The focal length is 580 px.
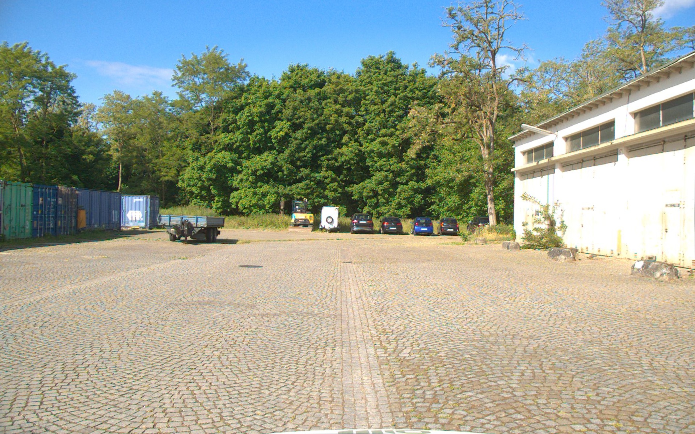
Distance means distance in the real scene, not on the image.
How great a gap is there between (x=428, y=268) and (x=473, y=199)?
41.0m

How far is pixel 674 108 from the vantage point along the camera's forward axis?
57.2ft

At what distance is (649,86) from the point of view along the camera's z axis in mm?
18521

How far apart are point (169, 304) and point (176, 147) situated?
58.1 metres

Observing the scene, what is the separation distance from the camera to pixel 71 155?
183 feet

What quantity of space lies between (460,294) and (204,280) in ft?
19.9

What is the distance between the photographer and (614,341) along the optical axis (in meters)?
7.07

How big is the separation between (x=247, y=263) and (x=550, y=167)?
1586 centimetres

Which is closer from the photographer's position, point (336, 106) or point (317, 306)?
point (317, 306)

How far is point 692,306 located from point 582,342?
3.94 meters

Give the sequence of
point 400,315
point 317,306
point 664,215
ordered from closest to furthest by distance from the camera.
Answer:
point 400,315 < point 317,306 < point 664,215

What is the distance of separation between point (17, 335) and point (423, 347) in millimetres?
5014

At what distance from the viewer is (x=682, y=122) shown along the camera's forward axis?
16237 mm

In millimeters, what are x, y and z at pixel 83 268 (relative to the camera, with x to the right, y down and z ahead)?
(-7626, 1475, 16523)

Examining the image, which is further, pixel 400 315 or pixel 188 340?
pixel 400 315

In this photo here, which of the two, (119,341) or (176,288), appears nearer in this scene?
(119,341)

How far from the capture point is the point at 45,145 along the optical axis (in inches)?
2227

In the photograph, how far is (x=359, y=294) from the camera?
12.0 meters

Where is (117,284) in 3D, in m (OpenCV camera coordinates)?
(-5.29, 1.51, 13.13)

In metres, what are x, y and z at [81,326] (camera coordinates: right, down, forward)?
(-3.58, 1.43, 7.71)

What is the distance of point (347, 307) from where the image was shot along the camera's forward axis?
10216 millimetres

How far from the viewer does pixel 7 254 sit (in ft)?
67.4

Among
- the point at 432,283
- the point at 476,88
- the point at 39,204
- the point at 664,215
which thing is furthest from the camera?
the point at 476,88
